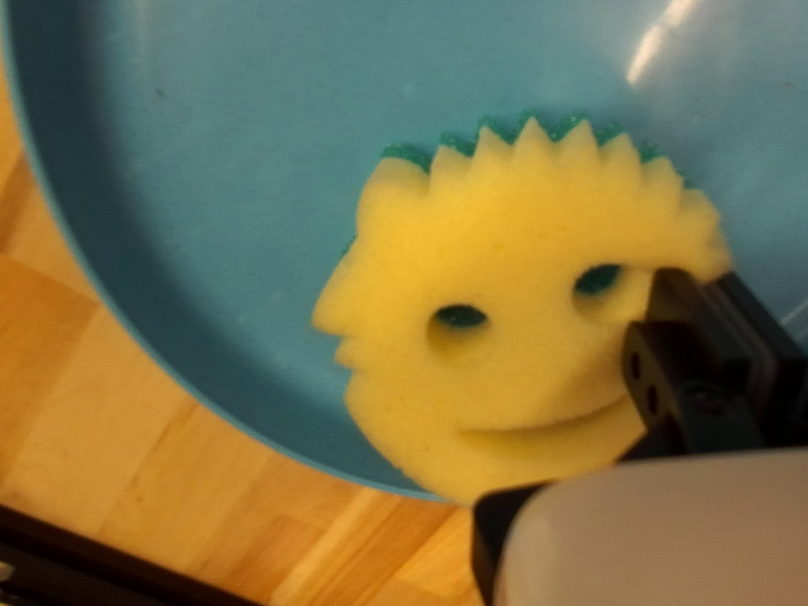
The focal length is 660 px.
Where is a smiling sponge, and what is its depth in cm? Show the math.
Position in the image: (484, 296)
Edges: (414, 479), (594, 135)
Size in the image = √((594 - 414)² + (479 - 135)²) = 388 px
Real size ≈ 9.7 cm
Depth = focal length × real size / size in the image = 660 × 9.7 / 388 = 16.5 cm
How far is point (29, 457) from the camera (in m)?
0.218
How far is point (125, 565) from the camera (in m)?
0.237
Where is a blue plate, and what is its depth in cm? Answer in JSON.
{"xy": [212, 109], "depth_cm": 16.4}
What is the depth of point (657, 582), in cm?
6.6
